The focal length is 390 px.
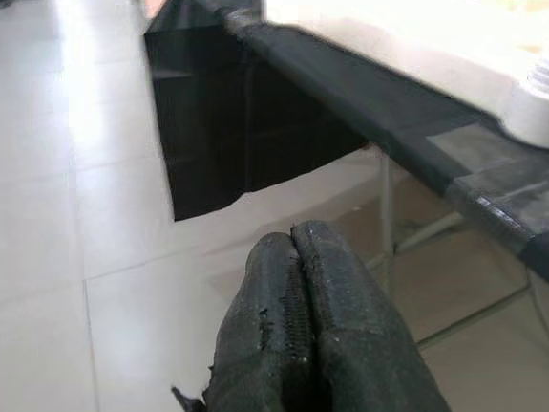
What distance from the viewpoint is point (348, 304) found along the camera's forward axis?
65 millimetres

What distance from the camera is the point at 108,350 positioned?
778mm

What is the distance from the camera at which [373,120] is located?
1.127 ft

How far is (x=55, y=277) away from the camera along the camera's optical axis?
895 mm

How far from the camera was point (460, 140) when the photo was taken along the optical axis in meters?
0.307

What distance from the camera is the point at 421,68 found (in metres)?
0.363

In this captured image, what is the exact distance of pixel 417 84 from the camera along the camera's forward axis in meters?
0.374

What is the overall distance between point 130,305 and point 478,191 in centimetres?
78.2

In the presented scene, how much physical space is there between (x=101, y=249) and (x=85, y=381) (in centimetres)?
33.5

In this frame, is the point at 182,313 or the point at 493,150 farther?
the point at 182,313

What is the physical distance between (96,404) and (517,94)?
800mm

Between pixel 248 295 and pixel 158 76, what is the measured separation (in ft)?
2.177

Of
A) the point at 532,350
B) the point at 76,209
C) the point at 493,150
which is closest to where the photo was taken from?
the point at 493,150

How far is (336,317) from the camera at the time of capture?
6.4 centimetres

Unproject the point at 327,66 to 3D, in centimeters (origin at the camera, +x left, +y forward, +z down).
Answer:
(-5.7, 41.9, -15.2)

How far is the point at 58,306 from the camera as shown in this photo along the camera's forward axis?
843 millimetres

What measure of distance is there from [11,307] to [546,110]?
1000 millimetres

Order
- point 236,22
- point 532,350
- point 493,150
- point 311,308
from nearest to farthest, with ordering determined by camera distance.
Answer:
point 311,308 < point 493,150 < point 236,22 < point 532,350

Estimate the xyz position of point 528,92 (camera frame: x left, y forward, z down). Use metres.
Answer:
(-0.182, 0.274, -0.081)

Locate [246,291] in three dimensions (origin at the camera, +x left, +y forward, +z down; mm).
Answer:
(5, 71, 16)

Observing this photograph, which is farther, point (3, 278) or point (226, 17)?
point (3, 278)

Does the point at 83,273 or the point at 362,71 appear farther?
the point at 83,273
